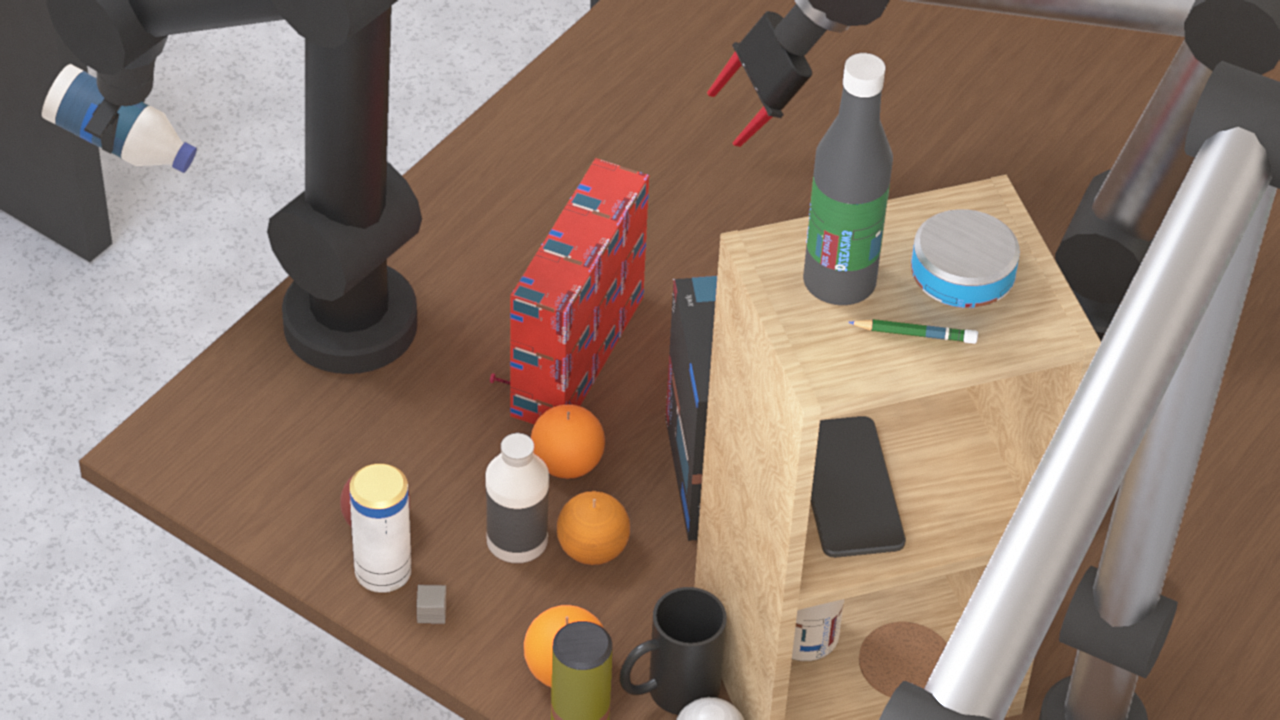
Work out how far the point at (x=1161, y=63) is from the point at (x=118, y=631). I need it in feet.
4.8 feet

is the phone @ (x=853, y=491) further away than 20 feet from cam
No

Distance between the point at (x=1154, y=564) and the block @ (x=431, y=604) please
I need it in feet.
2.2 feet

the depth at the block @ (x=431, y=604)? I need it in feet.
9.1 feet

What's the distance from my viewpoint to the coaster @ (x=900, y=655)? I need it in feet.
9.1 feet

